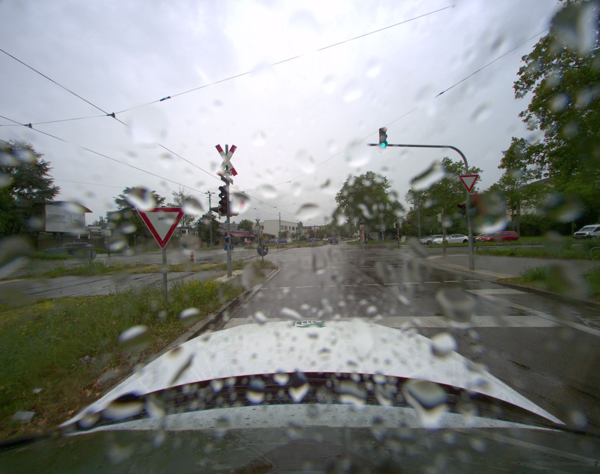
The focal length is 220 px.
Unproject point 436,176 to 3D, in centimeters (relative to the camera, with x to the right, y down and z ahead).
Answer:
(586, -260, 991)

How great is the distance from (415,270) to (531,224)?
63548mm

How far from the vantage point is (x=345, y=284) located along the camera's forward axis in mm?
7096

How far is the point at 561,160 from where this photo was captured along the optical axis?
459 inches

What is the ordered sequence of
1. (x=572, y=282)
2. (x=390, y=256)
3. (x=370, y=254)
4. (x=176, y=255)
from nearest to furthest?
(x=572, y=282) < (x=176, y=255) < (x=390, y=256) < (x=370, y=254)

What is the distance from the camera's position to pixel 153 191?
70.1m

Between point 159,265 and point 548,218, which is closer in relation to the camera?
point 159,265

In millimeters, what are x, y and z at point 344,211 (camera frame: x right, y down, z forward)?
(10065, -5875, 55819)

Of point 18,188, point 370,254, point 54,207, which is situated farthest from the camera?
point 54,207

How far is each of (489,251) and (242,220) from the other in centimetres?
6431

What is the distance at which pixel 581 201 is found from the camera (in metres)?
41.6

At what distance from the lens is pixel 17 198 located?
33.7m

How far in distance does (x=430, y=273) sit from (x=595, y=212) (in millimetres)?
68716

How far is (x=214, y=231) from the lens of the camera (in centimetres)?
5145

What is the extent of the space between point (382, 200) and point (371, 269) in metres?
40.4

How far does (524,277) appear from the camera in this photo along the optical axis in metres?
6.83

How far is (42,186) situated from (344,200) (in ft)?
185

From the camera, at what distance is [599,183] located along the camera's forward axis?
39.5 m

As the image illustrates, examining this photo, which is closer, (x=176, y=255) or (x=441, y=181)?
(x=176, y=255)

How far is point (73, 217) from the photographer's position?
44.5m

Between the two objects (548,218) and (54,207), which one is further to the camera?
(548,218)

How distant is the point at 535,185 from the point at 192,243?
6570cm

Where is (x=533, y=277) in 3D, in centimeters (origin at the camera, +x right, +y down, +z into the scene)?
(677, 120, 662)
